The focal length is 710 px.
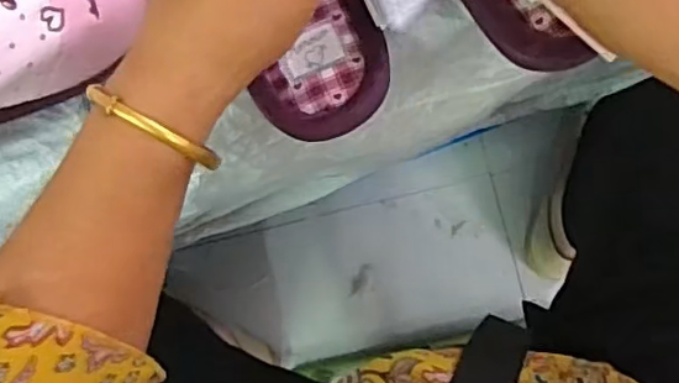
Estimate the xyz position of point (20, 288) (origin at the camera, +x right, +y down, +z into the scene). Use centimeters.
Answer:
(-12.4, 3.7, 27.1)

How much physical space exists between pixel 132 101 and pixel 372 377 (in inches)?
8.25

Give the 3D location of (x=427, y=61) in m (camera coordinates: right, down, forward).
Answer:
(0.051, -0.077, 0.415)

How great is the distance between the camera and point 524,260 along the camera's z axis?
88.8 centimetres

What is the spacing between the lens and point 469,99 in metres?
0.481

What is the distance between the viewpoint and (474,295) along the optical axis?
2.946ft

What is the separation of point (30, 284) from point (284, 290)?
646 millimetres

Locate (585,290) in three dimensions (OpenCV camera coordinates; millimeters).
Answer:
(180, 72, 531)

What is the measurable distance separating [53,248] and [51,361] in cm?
4.4

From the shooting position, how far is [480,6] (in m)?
0.370

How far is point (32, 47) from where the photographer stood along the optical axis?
1.079 feet

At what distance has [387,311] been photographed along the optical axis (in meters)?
0.890

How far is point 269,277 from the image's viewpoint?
916 millimetres

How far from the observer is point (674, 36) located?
28.7 centimetres

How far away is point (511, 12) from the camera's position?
0.364 meters
